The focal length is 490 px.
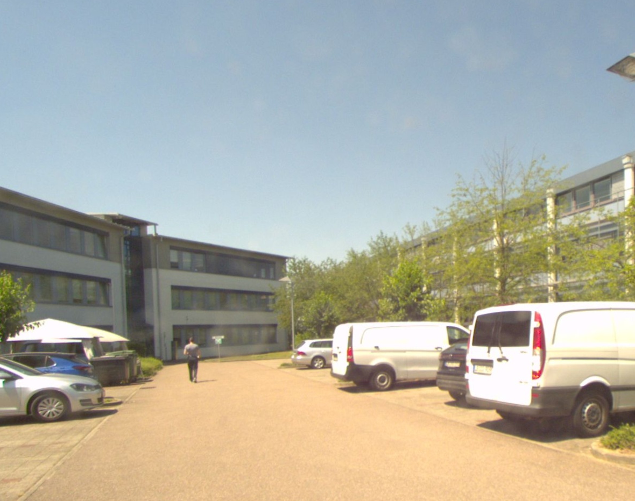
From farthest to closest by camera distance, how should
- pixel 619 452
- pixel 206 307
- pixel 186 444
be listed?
1. pixel 206 307
2. pixel 186 444
3. pixel 619 452

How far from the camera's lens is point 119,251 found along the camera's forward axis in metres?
39.1

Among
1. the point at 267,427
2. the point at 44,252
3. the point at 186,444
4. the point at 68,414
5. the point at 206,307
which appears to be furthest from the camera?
the point at 206,307

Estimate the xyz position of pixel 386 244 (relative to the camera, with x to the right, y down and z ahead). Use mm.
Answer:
(5306, -374, 36355)

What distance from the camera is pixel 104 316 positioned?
3787cm

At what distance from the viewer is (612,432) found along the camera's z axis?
6.33 m

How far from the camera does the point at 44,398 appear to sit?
11.1 m

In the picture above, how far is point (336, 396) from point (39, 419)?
21.0 ft

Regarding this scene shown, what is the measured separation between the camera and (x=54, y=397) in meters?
11.2

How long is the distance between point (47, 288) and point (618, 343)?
34.9 meters

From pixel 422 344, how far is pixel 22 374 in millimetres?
9265

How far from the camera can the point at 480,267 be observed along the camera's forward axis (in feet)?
71.6

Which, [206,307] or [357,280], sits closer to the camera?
[357,280]

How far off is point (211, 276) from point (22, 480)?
130 feet

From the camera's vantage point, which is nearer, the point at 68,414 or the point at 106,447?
the point at 106,447

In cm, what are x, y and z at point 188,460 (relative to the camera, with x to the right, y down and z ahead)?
(-177, 300, 708)

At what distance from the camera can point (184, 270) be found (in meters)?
44.2

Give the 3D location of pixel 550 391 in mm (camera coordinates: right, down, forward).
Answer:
(2959, 1746, 5577)

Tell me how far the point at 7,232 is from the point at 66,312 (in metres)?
5.44

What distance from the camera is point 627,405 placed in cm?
586

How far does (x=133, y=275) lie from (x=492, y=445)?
3950 cm

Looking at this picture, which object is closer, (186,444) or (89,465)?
(89,465)

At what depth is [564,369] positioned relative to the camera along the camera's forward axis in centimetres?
565
